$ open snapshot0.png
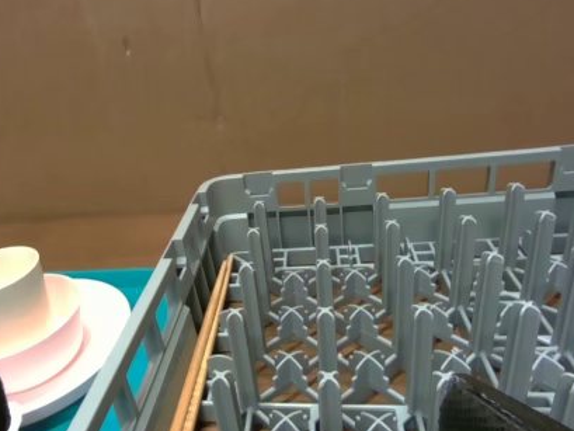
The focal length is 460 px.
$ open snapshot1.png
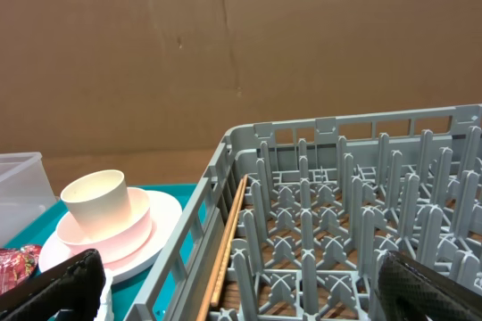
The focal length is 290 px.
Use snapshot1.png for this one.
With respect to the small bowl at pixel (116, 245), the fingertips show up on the right side of the frame.
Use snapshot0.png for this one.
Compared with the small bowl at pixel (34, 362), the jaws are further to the right in the image.
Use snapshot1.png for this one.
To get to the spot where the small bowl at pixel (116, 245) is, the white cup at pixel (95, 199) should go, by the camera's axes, 2.2cm right, 5.5cm down and 0.7cm forward.
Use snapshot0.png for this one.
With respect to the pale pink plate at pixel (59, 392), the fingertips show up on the right side of the frame.
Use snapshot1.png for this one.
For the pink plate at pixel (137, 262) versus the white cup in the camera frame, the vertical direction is down.
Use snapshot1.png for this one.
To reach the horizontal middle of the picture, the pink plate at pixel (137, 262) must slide right.
